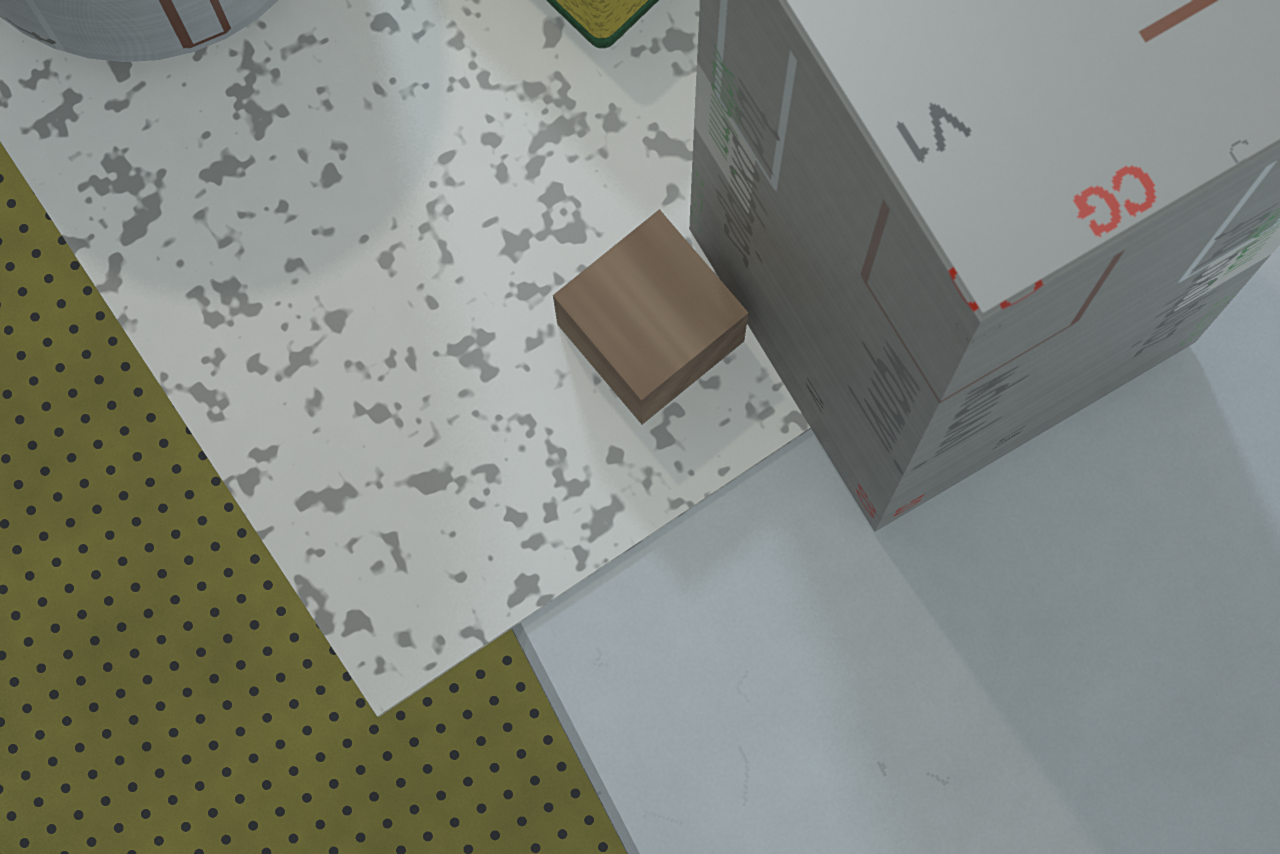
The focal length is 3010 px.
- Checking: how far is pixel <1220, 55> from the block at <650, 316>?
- around 0.187 metres
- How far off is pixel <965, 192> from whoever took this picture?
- around 0.402 metres
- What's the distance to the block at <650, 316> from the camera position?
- around 0.574 metres
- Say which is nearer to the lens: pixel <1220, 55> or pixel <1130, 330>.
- pixel <1220, 55>
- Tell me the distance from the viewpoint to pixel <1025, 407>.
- around 0.533 metres
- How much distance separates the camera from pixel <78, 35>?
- around 0.590 metres
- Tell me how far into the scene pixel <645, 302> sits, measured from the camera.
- around 0.574 metres
